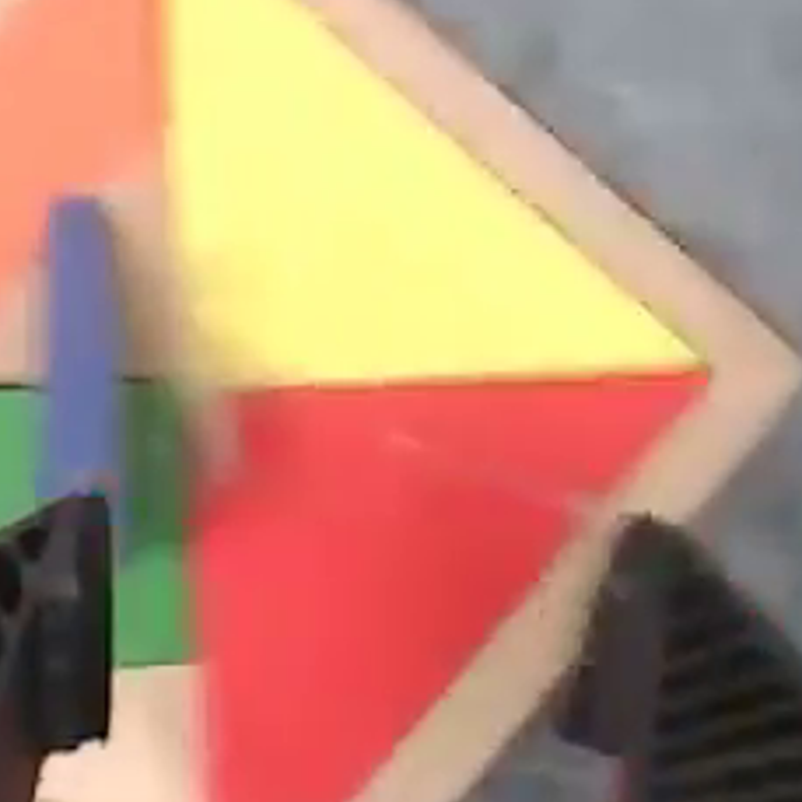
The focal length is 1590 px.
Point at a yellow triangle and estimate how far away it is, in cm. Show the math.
Location: (355, 250)
Opposite edges: (212, 377), (431, 127)
Span in the image = √((431 - 212)² + (377 - 127)²) = 332 px
True span ≈ 4.5 cm
Depth = focal length · true span / span in the image = 1590 · 4.5 / 332 = 21.6 cm
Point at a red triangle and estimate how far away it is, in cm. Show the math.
Location: (386, 520)
Opposite edges: (238, 467), (465, 660)
Span in the image = √((465 - 238)² + (660 - 467)²) = 298 px
True span ≈ 3.7 cm
Depth = focal length · true span / span in the image = 1590 · 3.7 / 298 = 19.7 cm
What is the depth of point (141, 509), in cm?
20.4
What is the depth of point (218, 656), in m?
0.201
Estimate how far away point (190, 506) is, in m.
0.204
